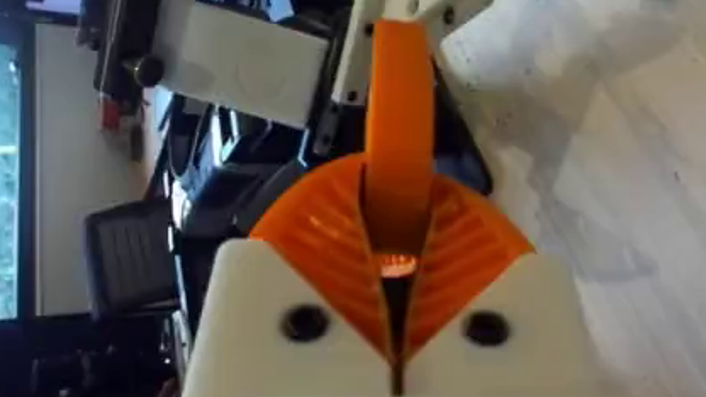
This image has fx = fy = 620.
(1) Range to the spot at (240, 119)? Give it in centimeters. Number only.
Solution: 49.4
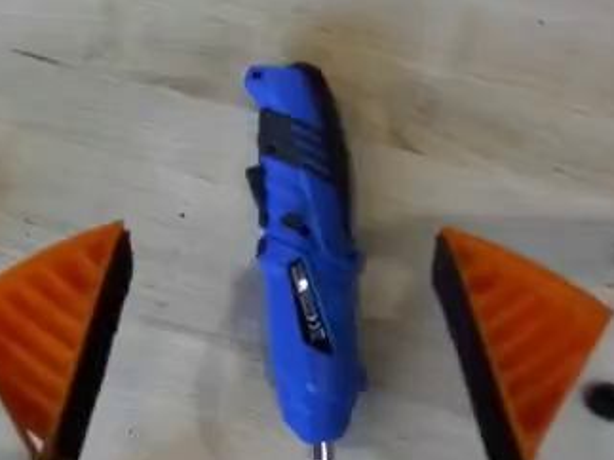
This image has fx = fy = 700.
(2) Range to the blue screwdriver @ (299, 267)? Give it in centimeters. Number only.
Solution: 36.0
